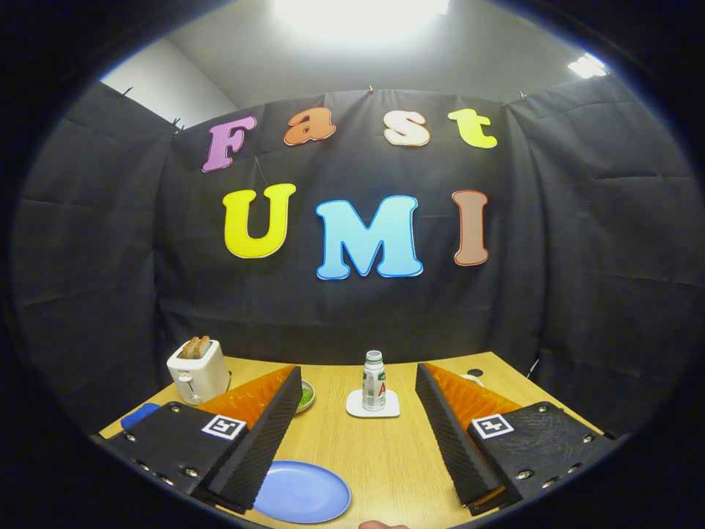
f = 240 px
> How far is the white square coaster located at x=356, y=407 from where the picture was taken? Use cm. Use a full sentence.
Relative to the camera, the white square coaster located at x=356, y=407 sits at a depth of 53.3 cm.
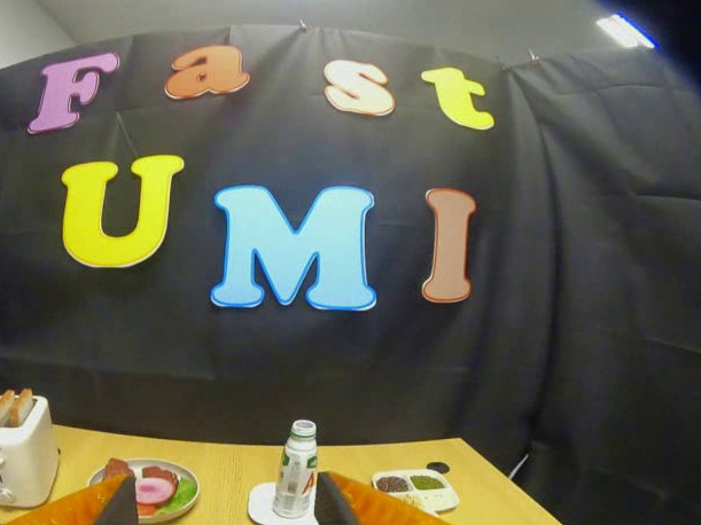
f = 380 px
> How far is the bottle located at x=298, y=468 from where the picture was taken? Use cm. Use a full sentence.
Relative to the camera, the bottle located at x=298, y=468 sits at a depth of 48.0 cm.
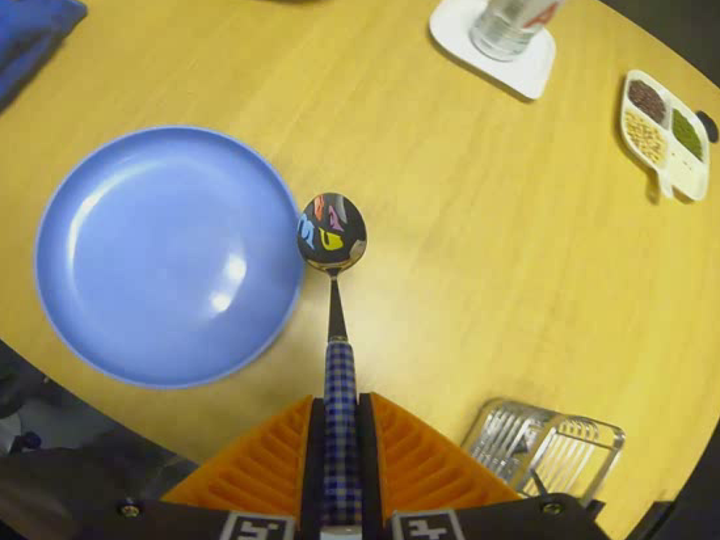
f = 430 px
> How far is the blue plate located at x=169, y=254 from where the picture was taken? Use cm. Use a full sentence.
Relative to the camera, the blue plate located at x=169, y=254 sits at a depth of 29.9 cm.
